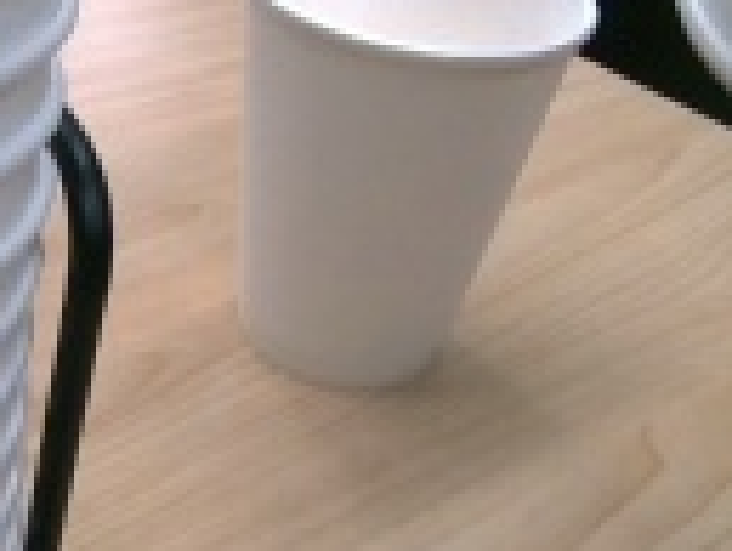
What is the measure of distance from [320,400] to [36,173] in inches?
7.32

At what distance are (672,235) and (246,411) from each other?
0.639 feet

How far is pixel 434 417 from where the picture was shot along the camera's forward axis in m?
0.35

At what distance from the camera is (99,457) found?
1.014 feet

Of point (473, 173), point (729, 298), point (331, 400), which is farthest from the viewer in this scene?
point (729, 298)

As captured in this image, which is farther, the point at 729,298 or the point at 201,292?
the point at 729,298

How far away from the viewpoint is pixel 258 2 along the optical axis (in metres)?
0.30

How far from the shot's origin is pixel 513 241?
439 mm

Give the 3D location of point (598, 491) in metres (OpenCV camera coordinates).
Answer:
(0.059, 0.057, 0.339)

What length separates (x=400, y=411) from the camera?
350 millimetres

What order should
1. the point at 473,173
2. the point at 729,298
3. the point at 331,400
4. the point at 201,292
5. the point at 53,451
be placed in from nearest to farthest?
the point at 53,451 → the point at 473,173 → the point at 331,400 → the point at 201,292 → the point at 729,298

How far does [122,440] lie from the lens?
316 millimetres

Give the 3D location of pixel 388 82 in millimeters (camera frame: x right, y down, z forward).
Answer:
(4, -44, 289)

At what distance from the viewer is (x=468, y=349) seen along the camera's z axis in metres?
0.38

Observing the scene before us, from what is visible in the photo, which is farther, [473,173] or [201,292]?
[201,292]

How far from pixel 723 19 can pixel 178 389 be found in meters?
0.18

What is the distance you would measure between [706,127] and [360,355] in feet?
0.85

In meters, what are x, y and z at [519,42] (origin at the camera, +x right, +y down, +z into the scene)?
(0.039, -0.062, 0.347)

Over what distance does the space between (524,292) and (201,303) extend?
0.11 m

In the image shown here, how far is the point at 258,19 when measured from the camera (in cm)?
30.2

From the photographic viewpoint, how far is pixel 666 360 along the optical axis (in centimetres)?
39.8

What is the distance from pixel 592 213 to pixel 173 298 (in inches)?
6.67
